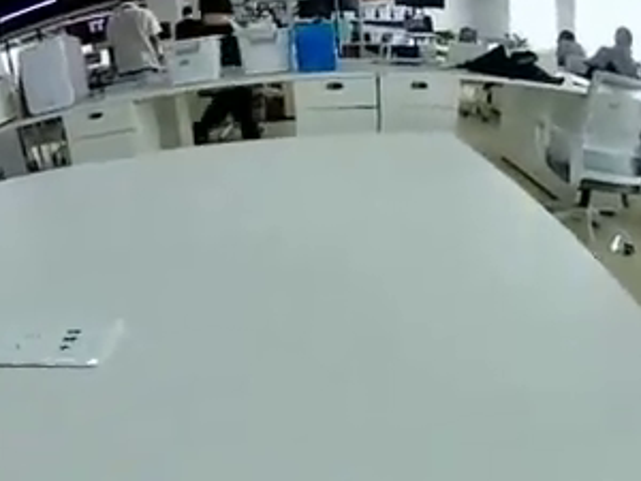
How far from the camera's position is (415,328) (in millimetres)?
318

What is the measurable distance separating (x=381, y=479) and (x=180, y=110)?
2.863 metres

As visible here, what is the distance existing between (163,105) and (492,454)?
2565mm

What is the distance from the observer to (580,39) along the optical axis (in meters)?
4.408

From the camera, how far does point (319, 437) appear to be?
0.232 m

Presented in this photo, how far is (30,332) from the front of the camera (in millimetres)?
321

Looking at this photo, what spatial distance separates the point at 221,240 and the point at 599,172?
1.969 m

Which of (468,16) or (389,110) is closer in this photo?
(389,110)

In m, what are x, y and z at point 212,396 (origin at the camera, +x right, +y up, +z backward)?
(-0.066, -0.096, -0.260)

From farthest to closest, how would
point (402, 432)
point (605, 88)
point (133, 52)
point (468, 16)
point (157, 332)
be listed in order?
1. point (468, 16)
2. point (133, 52)
3. point (605, 88)
4. point (157, 332)
5. point (402, 432)

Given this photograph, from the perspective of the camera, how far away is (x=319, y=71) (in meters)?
2.106

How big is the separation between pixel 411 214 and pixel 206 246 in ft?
0.743

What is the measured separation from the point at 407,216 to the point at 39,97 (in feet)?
7.102

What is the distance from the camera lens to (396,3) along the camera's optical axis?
4.496 meters

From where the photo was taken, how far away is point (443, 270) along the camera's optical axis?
0.391 metres

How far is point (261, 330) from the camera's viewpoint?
0.320 m

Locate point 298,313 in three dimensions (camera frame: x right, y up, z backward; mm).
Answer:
(-17, -55, -338)

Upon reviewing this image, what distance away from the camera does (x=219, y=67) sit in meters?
2.030

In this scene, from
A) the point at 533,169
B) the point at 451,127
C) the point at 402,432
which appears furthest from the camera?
the point at 533,169

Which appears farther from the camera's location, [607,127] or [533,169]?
[533,169]

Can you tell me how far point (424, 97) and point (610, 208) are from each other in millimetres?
1343

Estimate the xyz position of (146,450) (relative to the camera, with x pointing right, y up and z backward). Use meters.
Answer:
(-0.096, -0.118, -0.220)

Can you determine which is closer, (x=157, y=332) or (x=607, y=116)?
(x=157, y=332)
